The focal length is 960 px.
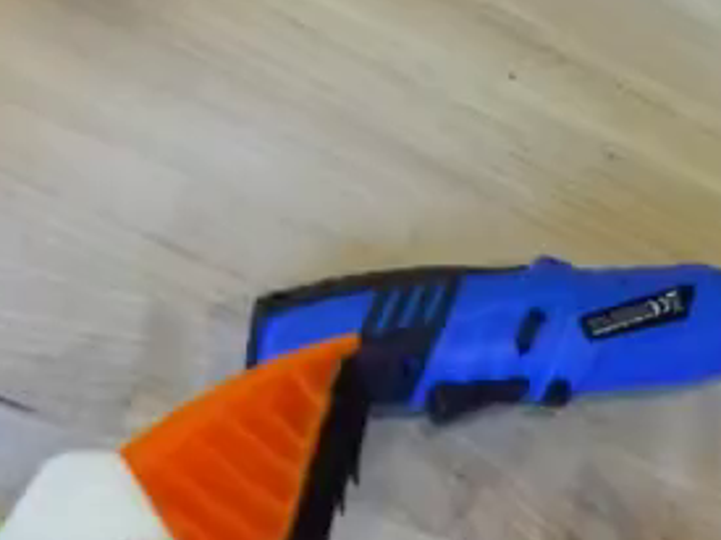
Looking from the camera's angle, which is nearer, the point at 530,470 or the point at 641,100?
the point at 530,470

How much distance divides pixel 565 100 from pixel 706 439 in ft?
0.513

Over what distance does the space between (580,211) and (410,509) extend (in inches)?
5.71

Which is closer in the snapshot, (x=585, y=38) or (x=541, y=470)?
(x=541, y=470)

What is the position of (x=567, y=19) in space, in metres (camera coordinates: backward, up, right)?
(-0.428, 0.113, 0.093)

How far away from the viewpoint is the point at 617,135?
0.412 metres

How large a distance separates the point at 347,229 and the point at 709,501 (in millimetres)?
175

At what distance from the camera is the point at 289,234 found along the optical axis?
35.4 centimetres

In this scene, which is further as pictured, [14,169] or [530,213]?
[530,213]

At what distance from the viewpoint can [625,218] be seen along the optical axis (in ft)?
1.296

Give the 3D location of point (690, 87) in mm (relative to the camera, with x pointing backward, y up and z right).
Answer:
(-434, 86, 153)

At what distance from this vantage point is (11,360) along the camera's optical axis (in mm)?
315

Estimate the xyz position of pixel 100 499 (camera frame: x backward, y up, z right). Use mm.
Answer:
(-134, -30, -33)

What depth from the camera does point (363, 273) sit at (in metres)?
0.322

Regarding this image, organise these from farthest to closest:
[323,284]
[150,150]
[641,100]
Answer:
[641,100] > [150,150] > [323,284]

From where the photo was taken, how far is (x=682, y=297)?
331 mm

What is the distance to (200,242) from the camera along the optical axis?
1.132ft

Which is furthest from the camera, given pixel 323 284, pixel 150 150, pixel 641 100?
pixel 641 100

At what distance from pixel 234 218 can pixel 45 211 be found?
0.190 feet

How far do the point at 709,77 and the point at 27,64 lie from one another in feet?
0.939

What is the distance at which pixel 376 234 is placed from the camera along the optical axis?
1.189ft

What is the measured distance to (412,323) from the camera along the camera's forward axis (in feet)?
1.015

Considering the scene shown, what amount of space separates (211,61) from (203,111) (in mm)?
21
